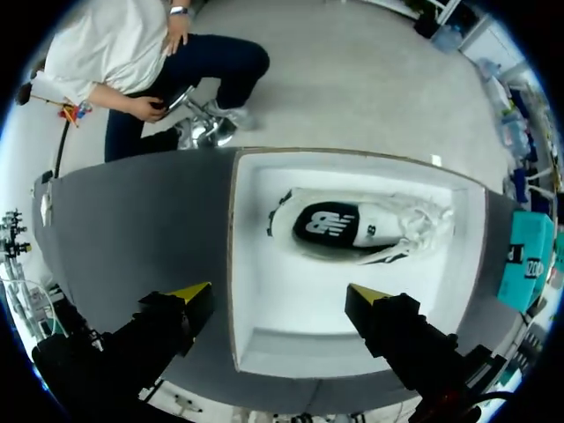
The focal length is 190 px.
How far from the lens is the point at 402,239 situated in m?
0.17

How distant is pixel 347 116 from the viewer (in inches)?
38.17

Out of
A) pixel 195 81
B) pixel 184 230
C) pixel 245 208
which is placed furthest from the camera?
pixel 195 81

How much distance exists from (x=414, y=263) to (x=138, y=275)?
572 millimetres

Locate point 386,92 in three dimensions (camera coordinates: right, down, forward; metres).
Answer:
(0.722, -0.854, 0.923)

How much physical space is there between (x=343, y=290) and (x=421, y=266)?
0.16m

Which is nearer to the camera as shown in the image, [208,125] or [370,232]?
[370,232]

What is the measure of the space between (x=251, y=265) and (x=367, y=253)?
15.5cm

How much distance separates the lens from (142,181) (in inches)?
12.16

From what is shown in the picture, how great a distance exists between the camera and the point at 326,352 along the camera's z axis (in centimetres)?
23.7

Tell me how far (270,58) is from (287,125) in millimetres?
627

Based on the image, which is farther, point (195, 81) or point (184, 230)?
point (195, 81)

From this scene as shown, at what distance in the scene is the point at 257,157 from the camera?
19.7 centimetres

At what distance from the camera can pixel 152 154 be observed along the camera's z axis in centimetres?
30.7

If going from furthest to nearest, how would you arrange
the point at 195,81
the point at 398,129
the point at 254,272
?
the point at 398,129, the point at 195,81, the point at 254,272

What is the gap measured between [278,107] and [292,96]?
119 mm

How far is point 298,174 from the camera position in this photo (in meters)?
0.27

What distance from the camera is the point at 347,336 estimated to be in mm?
275

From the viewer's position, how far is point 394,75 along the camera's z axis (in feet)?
2.96

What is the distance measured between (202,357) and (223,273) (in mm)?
253

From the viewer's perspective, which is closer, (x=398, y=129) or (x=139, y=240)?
(x=139, y=240)

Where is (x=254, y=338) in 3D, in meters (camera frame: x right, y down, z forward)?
(-0.047, 0.212, 0.268)

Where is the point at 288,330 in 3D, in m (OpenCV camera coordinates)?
(0.012, 0.205, 0.287)
